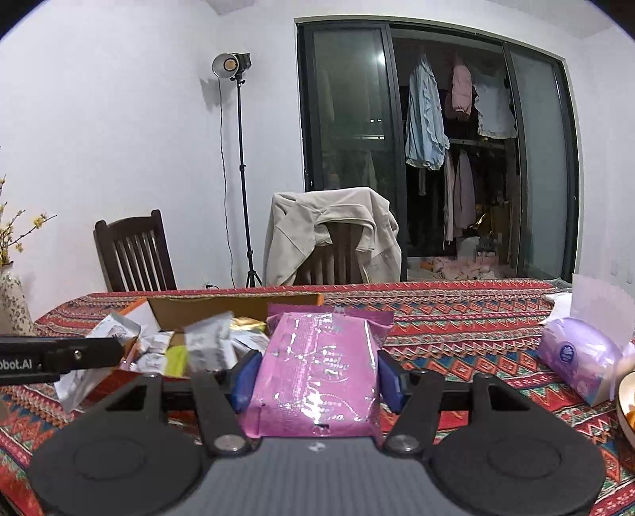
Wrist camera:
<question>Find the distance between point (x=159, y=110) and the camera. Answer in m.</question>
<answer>That's 1.10 metres.</answer>
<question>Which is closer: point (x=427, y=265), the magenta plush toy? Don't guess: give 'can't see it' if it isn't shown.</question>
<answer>can't see it</answer>
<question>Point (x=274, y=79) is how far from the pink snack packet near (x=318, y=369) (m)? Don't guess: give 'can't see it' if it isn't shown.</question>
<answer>Roughly 2.10 metres in a straight line.</answer>
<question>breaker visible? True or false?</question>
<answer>False</answer>
